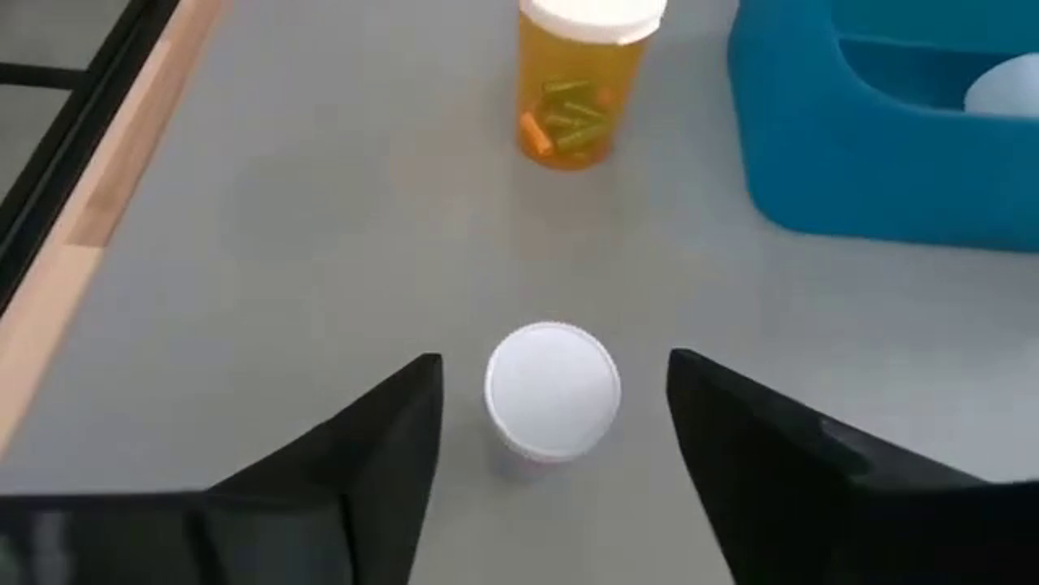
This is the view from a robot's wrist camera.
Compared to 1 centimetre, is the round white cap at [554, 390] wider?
yes
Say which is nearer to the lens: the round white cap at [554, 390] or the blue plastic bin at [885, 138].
the round white cap
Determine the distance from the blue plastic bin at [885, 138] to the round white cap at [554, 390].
111 millimetres
